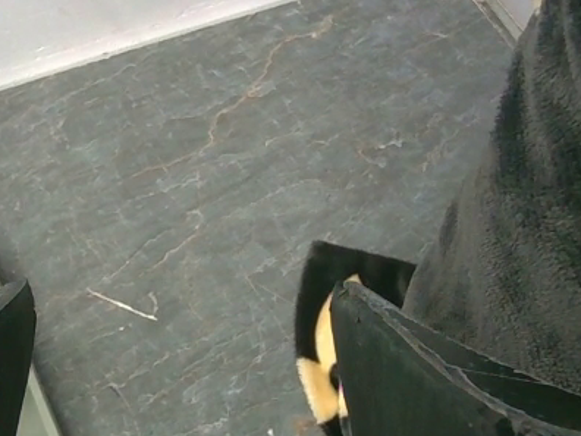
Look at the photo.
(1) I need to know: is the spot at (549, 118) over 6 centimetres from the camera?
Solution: yep
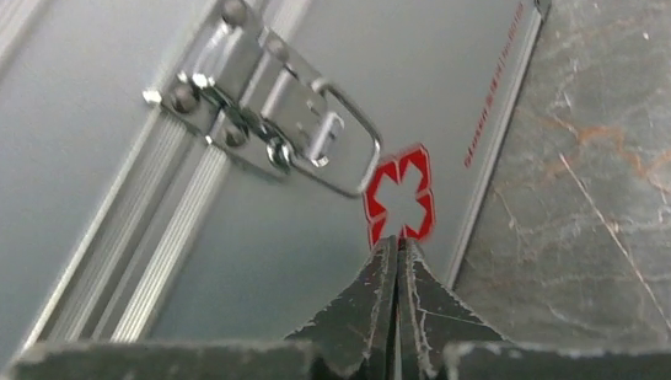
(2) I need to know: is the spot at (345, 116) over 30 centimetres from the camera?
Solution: nope
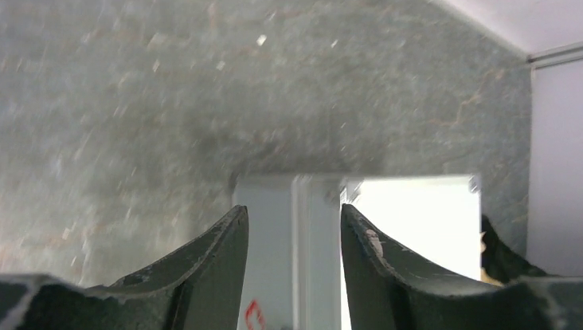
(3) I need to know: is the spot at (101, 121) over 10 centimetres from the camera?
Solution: yep
